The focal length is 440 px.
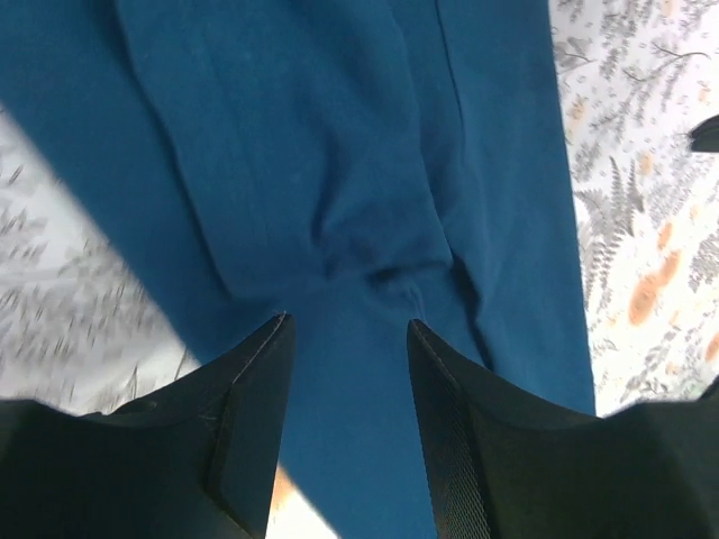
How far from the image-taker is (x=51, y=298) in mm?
139

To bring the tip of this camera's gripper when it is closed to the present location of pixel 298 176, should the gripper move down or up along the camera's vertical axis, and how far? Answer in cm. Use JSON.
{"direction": "up", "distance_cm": 5.5}

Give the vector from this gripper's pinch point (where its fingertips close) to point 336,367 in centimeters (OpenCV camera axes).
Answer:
(-0.5, 2.6, 5.7)

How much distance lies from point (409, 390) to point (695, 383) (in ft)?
1.490

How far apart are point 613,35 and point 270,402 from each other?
277mm

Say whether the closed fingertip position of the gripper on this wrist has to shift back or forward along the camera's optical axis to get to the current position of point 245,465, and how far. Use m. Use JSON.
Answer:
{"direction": "back", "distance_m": 0.063}

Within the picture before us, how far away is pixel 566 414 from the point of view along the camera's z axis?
70 millimetres

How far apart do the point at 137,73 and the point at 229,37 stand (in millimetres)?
32

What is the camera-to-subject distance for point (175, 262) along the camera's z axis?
0.156m

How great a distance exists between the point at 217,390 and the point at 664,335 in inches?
18.07

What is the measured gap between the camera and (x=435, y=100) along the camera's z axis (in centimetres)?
19.2

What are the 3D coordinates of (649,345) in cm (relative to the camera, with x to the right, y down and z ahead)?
(27.4, 6.6, 39.9)

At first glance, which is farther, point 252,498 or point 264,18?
point 264,18

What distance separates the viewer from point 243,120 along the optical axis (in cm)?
15.4

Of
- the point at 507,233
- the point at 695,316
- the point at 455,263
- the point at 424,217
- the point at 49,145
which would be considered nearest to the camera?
the point at 49,145

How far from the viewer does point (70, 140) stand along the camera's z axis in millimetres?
130

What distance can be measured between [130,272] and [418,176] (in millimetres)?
120

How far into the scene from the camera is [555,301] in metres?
0.283

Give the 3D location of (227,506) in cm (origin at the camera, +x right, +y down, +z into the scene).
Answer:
(-2.1, 4.0, 7.5)

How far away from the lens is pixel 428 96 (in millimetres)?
190

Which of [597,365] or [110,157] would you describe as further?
[597,365]

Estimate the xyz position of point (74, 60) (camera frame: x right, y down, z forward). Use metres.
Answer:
(-0.079, -0.061, 0.125)

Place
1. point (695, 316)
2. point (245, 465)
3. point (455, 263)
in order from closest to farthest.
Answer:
point (245, 465)
point (455, 263)
point (695, 316)

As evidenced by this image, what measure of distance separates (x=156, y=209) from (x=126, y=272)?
2.4cm

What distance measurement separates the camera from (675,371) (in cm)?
45.4

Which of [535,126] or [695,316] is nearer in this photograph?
[535,126]

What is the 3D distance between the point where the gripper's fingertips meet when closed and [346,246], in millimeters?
47
